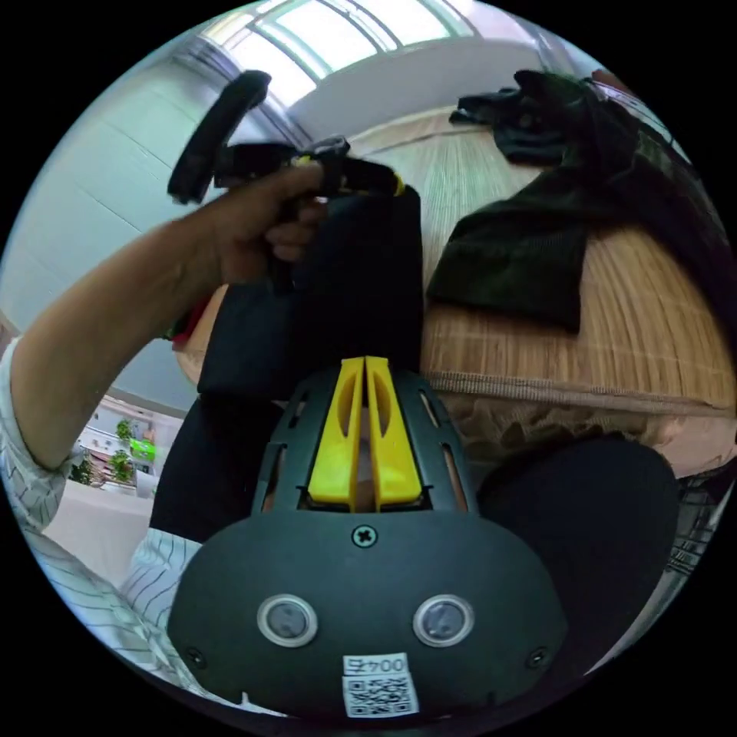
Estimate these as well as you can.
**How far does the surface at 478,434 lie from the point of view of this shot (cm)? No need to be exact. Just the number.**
24

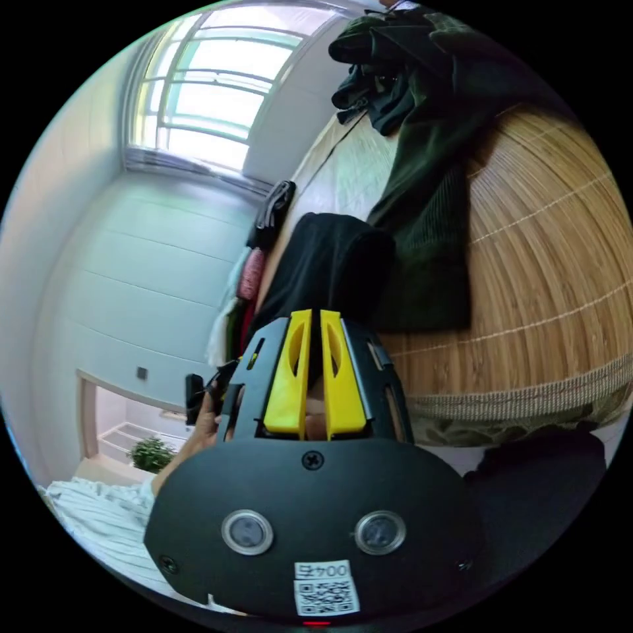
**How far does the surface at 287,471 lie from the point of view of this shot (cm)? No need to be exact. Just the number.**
4

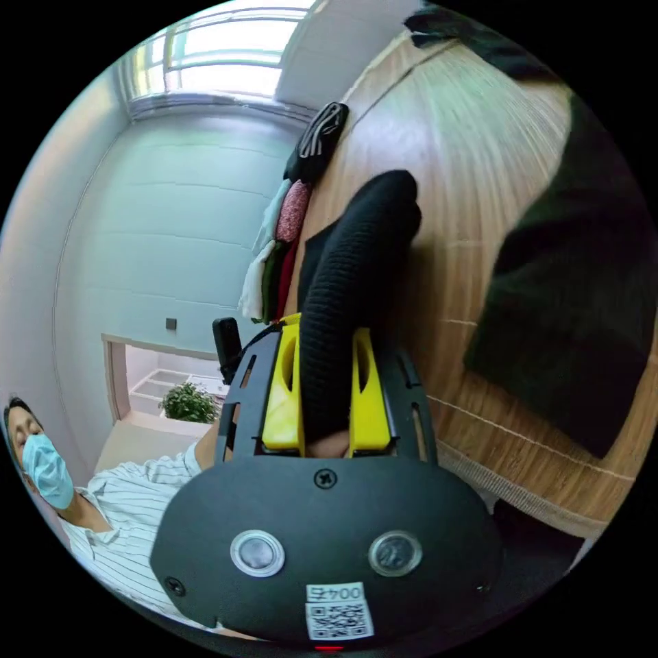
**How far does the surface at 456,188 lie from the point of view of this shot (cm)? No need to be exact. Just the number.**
17

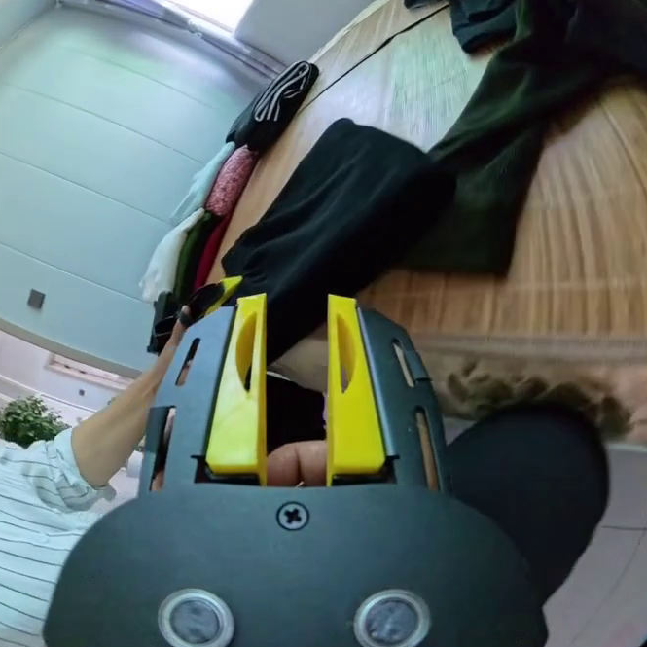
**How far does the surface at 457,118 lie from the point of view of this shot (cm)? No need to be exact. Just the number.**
31

